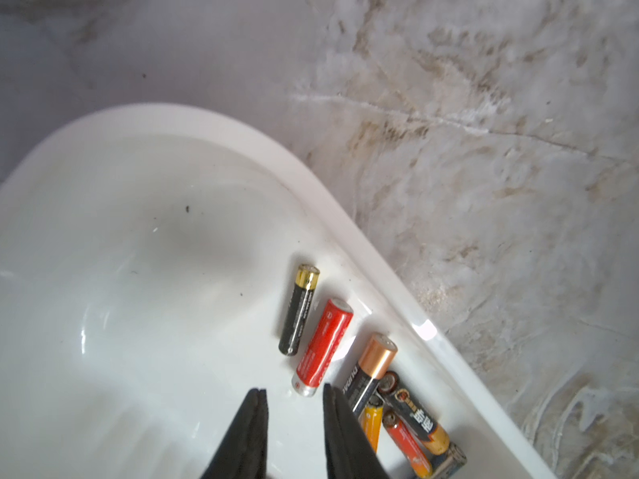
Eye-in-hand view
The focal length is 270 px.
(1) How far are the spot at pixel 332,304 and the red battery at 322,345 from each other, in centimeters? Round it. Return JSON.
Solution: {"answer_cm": 2}
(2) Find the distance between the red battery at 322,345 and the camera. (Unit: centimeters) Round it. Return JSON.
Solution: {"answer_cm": 13}
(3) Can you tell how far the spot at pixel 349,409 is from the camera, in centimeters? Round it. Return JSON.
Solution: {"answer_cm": 8}
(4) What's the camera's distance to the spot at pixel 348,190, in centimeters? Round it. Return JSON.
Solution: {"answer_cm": 13}
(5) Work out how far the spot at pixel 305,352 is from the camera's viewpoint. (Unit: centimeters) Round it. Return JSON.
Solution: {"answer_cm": 14}
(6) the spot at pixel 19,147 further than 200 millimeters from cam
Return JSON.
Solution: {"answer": false}
